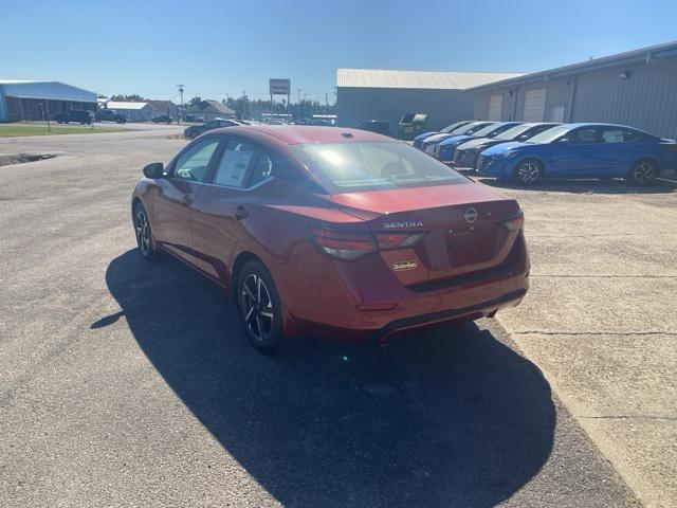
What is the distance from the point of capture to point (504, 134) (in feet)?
54.9

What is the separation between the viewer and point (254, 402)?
3.24 m

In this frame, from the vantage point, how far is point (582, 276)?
5641 millimetres

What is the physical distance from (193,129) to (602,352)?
39.5 m

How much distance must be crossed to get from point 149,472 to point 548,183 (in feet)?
43.5

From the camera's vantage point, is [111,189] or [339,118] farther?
[339,118]

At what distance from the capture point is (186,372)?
3.62 m

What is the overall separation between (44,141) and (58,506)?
35315 millimetres

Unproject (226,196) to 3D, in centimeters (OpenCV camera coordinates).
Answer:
(-89, -46, 419)

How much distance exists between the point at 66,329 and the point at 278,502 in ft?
9.04

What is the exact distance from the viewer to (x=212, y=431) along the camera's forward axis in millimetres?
2947

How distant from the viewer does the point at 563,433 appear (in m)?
2.94

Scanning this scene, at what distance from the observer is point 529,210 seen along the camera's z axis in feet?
31.6

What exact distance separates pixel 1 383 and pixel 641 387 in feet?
13.7

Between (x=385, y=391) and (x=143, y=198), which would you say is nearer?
(x=385, y=391)

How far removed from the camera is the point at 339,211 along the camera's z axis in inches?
126

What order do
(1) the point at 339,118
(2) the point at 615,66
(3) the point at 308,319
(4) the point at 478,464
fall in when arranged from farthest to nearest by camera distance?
1. (1) the point at 339,118
2. (2) the point at 615,66
3. (3) the point at 308,319
4. (4) the point at 478,464

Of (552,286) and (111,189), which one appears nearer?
(552,286)

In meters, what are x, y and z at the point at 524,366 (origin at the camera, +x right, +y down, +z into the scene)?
(1.31, 0.80, 3.72)

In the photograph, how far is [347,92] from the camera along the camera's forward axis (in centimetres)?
4456

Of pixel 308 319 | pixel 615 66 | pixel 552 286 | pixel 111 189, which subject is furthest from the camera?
pixel 615 66

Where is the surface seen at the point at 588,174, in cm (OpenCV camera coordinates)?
(625, -199, 1315)

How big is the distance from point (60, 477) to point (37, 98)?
285 ft
